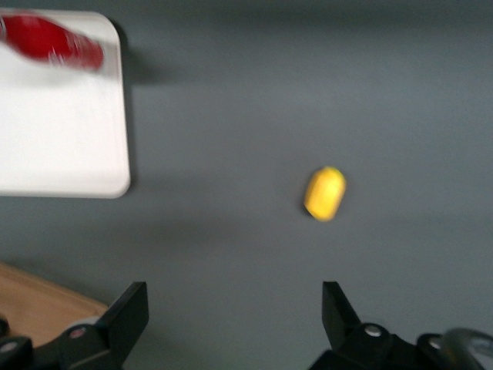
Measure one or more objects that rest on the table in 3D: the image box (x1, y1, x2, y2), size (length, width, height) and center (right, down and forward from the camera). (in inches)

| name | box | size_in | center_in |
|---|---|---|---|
| yellow cylindrical object | [304, 167, 346, 221] | [3.1, 2.0, 1.6] | [4.7, 0.4, 18.2] |

